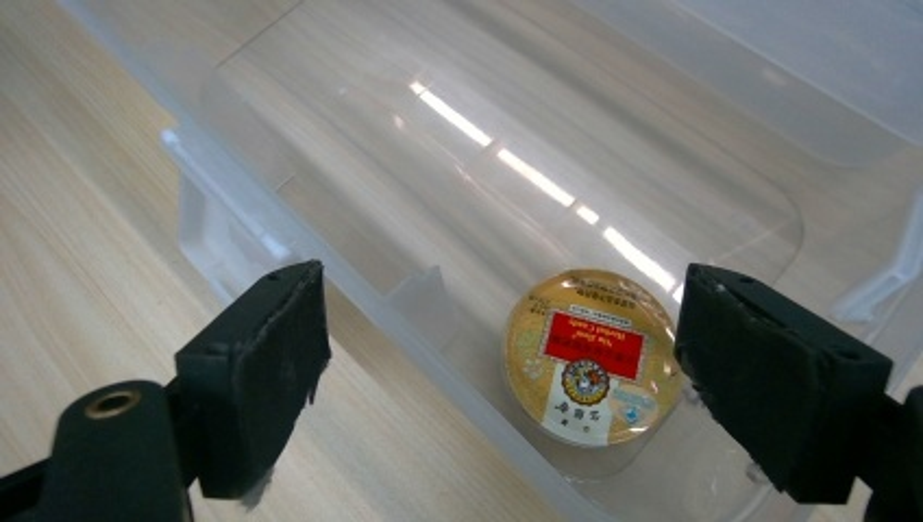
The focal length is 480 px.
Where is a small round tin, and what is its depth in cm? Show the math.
Location: (593, 353)
Opposite edges: (593, 270), (593, 446)
Apparent size = 446 - 270 = 176 px
True size ~ 6.8 cm
Distance = focal length * true size / apparent size = 480 * 6.8 / 176 = 18.5 cm
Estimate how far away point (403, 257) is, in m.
0.232
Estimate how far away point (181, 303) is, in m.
0.230
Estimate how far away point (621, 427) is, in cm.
17.2
